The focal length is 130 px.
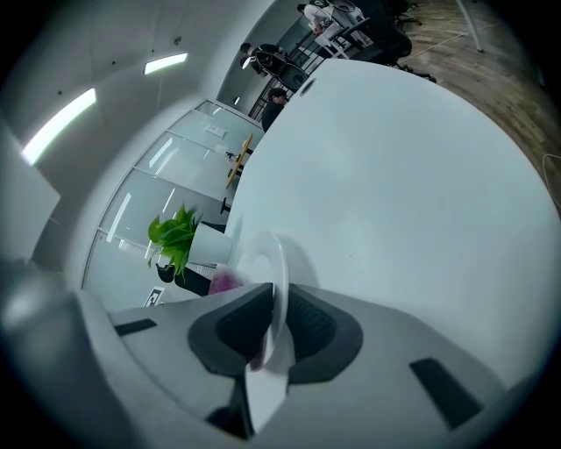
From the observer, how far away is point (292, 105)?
0.323 meters

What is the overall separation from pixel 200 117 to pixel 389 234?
396.0 centimetres

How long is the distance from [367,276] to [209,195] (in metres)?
2.478

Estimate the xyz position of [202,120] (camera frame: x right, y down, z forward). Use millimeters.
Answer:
(-1825, -2408, 2433)

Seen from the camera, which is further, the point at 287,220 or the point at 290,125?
the point at 290,125

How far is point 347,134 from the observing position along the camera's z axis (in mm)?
112

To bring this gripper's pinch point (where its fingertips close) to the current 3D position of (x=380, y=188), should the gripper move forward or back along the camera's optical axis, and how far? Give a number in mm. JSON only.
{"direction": "back", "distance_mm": 33}

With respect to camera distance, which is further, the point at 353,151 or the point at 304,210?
the point at 304,210

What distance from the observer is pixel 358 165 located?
9.4cm

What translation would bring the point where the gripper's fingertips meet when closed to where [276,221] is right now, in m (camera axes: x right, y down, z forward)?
(0.003, -0.053, 0.072)

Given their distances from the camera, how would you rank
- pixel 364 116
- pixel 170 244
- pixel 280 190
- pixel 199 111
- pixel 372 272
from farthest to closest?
pixel 199 111 > pixel 170 244 > pixel 280 190 > pixel 364 116 > pixel 372 272

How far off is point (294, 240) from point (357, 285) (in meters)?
0.074

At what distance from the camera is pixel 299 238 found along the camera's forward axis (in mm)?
129

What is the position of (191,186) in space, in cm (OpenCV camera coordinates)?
(-151.8, -60.6, 199.8)

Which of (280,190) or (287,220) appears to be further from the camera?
(280,190)

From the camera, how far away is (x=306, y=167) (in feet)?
0.520

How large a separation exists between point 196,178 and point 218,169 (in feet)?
1.551

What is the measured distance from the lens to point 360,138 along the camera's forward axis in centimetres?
9.7

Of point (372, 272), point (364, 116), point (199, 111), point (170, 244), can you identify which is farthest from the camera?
point (199, 111)

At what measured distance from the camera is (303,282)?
105mm

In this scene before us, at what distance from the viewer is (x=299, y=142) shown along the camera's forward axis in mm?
199

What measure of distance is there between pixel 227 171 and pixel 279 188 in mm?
2649

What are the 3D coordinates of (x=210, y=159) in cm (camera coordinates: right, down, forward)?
(-137.1, -124.5, 232.5)

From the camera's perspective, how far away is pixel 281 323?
8.7 cm

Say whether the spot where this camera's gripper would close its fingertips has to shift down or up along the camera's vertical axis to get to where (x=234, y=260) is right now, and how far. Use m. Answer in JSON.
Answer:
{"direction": "down", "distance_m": 0.037}

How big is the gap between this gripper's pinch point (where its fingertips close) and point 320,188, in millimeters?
100

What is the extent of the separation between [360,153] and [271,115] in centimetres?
155.1
